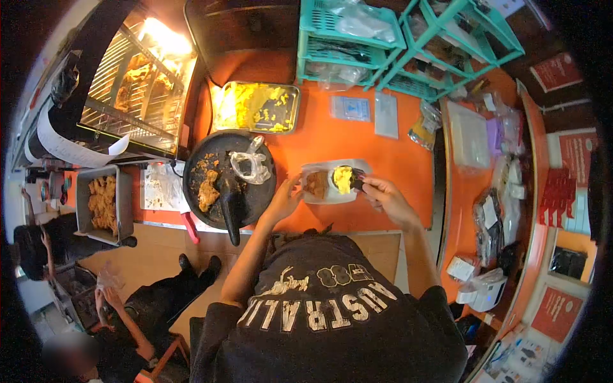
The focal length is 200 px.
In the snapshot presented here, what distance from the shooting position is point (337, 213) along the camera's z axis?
72.5 cm

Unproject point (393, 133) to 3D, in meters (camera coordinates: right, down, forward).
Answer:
(0.366, -0.255, 0.713)

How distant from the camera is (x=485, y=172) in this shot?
66.1 centimetres

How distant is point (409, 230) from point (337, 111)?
20.56 inches

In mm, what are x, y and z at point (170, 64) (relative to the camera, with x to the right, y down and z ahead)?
(-463, -455, 439)

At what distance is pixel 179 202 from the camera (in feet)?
2.16

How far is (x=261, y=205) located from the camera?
65.2 centimetres

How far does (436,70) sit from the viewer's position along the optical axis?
531mm

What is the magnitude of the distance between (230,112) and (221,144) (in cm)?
12.5

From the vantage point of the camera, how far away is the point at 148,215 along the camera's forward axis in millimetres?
659

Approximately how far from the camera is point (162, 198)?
2.160 feet

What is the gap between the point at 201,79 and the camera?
0.61m

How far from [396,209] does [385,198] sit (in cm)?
3.4

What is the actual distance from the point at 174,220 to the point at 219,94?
0.54m

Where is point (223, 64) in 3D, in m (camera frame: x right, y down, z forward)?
(-0.333, -0.538, 0.618)

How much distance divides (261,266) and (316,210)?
33.3cm

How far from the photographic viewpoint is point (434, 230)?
156.1 cm

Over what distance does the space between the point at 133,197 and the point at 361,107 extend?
42.20 inches
